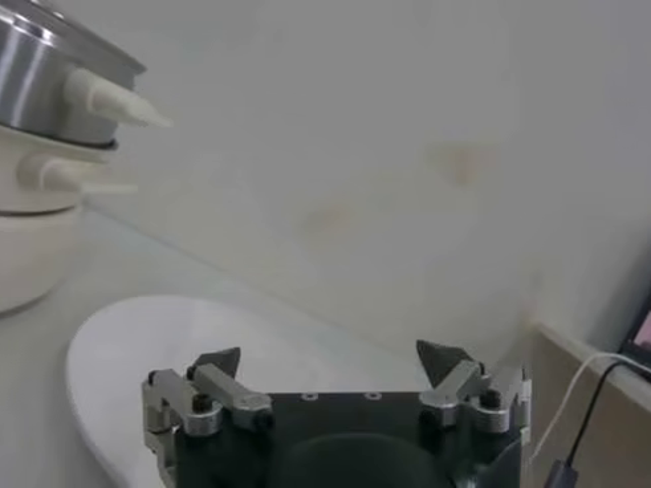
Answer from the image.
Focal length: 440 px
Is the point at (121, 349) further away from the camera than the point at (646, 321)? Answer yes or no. no
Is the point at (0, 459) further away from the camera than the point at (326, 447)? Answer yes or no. yes
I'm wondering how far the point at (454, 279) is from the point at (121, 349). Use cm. around 53.3 cm
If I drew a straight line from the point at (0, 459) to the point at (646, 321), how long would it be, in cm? around 81.0 cm
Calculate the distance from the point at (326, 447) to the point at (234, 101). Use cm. around 61.2 cm
